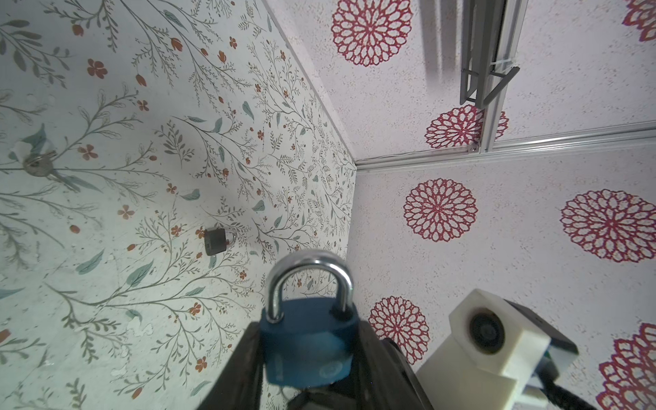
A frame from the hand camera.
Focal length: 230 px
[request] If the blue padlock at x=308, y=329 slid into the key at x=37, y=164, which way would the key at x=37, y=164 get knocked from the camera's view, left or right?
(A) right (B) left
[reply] B
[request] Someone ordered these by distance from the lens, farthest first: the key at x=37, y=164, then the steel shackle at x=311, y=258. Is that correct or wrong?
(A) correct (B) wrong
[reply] A
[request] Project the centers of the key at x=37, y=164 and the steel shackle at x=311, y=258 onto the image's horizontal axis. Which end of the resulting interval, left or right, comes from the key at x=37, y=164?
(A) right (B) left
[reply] B
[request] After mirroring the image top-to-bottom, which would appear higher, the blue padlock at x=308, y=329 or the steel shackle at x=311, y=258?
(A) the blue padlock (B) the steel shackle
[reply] A
